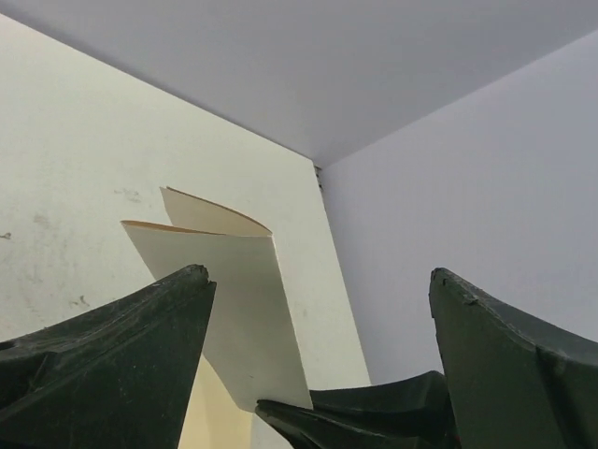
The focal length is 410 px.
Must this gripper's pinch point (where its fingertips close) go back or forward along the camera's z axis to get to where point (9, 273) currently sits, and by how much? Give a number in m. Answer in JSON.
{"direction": "forward", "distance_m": 0.259}

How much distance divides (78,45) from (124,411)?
613 millimetres

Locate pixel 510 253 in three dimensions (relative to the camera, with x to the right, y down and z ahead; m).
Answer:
(0.431, 0.060, 0.787)

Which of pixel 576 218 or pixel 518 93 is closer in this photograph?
pixel 576 218

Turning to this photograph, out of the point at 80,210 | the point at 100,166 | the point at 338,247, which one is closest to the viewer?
the point at 80,210

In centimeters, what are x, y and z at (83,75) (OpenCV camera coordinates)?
(-28.7, -20.0, 56.6)

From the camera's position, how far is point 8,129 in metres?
0.461

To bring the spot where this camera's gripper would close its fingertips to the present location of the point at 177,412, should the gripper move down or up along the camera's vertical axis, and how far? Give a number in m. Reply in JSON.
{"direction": "down", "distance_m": 0.037}

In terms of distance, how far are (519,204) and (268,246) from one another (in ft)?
2.567

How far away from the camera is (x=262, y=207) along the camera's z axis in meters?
0.780

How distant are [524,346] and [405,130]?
0.950m

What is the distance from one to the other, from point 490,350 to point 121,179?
547 millimetres

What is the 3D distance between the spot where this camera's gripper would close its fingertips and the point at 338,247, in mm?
873

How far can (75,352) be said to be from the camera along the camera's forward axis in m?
0.076

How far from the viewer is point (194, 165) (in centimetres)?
67.4

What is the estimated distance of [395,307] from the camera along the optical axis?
0.908 m

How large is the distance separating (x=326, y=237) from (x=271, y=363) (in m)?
0.721

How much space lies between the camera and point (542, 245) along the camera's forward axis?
75.7 centimetres

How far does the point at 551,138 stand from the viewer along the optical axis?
77.6cm

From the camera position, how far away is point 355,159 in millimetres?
1029

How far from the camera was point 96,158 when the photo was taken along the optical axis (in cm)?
53.2

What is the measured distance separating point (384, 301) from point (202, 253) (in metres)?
0.796

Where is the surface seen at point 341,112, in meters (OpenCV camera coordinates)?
(0.091, -0.235, 0.851)

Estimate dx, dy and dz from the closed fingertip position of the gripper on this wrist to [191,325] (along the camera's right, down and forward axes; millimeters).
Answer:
(-41, 13, -18)

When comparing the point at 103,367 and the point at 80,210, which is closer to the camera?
the point at 103,367

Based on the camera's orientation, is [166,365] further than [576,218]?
No

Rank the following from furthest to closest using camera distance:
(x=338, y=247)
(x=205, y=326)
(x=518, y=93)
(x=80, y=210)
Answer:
(x=338, y=247)
(x=518, y=93)
(x=80, y=210)
(x=205, y=326)
